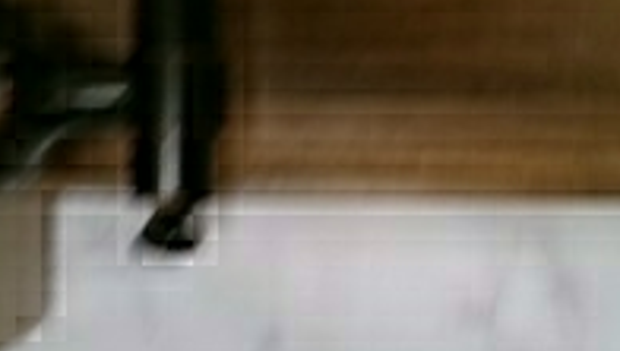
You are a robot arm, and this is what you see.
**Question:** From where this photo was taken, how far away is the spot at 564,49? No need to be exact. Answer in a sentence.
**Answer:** The depth is 31 centimeters.

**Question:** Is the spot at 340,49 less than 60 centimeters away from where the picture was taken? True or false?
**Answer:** True

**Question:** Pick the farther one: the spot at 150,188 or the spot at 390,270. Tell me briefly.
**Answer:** Probably the spot at 390,270.

